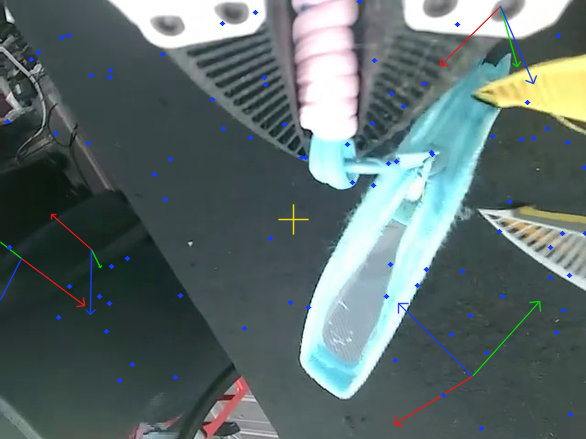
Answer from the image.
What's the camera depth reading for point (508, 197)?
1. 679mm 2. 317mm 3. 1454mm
2
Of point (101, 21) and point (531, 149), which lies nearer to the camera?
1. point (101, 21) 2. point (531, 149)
2
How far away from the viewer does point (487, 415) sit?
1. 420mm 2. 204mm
1
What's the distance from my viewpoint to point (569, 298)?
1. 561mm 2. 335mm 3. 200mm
2
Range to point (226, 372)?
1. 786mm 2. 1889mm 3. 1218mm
1
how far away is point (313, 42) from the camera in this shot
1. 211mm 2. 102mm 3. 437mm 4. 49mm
2
